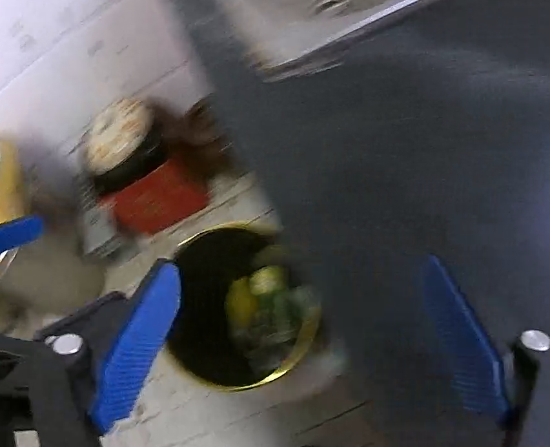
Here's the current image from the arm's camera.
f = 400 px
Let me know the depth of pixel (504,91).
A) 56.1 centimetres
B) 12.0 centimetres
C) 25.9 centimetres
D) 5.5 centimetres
C
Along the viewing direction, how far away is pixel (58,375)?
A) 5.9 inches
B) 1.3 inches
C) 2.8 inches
C
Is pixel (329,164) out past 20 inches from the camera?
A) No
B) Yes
A
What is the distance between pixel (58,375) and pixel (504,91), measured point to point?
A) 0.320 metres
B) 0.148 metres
A
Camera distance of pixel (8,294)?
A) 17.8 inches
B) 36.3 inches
B
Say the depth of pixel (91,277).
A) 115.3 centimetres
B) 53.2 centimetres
A
